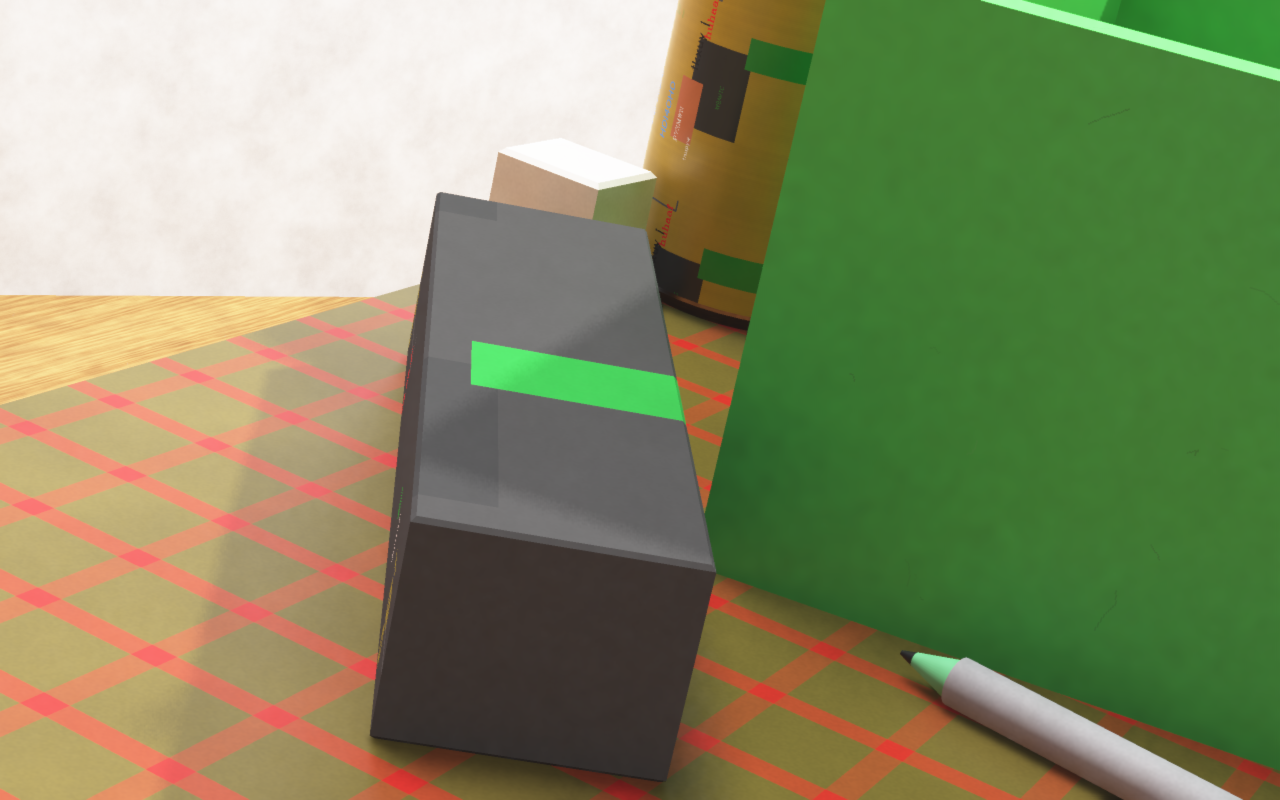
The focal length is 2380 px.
Looking through the camera, the box near <541, 502> is about 14.9 in away.
Measured from the camera, the farther of point <686, 447> and point <325, 14> is point <325, 14>.
The 3D distance between the box near <541, 502> and point <325, 14> comes to 107.8 in.
Comparing how far point <627, 118> and point <428, 527> are from the camera, the farther is point <627, 118>.
